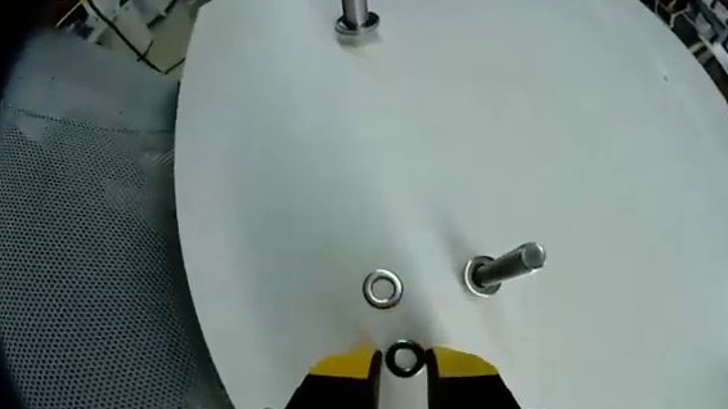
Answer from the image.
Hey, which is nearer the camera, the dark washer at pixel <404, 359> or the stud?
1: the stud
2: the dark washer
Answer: 2
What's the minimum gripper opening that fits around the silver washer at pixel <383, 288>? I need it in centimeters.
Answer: 2.0 cm
